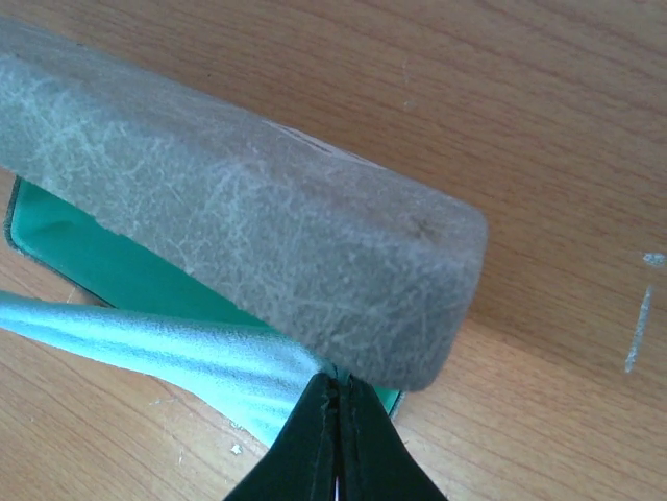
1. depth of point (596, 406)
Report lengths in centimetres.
11.3 centimetres
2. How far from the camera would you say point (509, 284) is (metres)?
0.118 metres
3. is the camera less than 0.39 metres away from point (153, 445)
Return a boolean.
true
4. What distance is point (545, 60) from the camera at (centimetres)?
11.1 centimetres
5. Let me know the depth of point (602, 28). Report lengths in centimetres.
10.7 centimetres
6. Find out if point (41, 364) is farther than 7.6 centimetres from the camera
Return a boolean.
true
